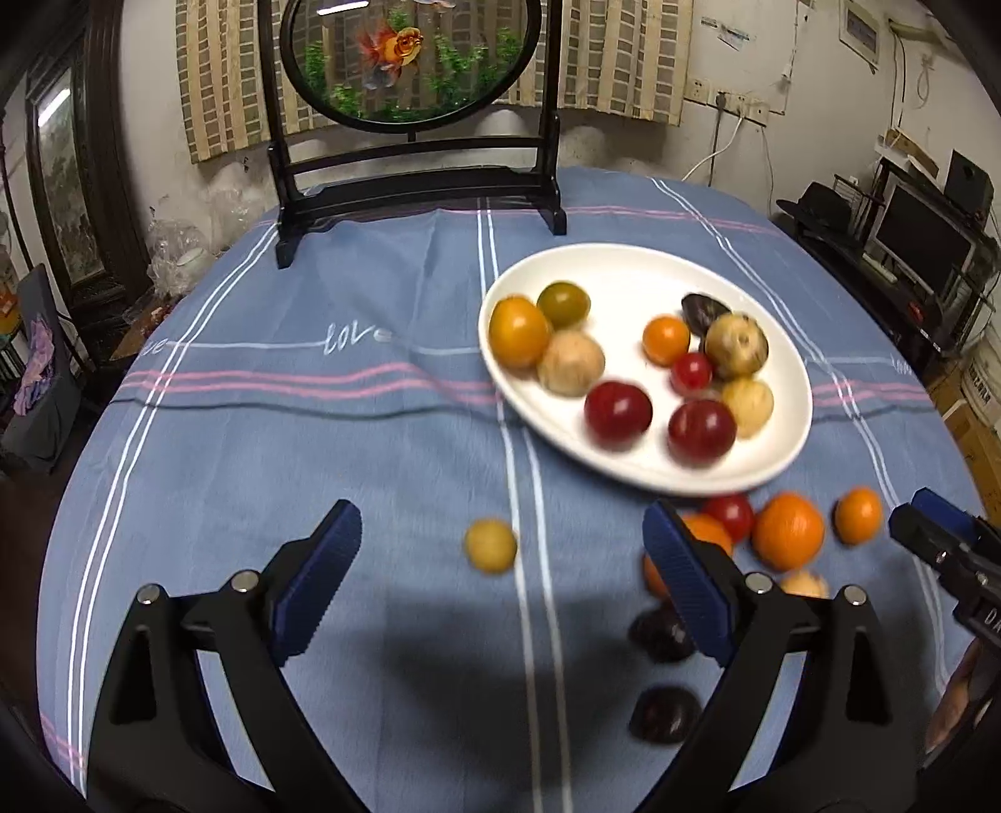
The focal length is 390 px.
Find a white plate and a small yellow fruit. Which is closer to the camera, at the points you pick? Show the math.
White plate: at (626, 257), depth ≈ 33.3 cm
Small yellow fruit: at (492, 546), depth ≈ 16.7 cm
Comparison: 16.7 < 33.3
Closer to the camera: small yellow fruit
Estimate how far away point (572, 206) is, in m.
0.474
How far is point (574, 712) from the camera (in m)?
0.128
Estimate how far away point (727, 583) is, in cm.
6.9
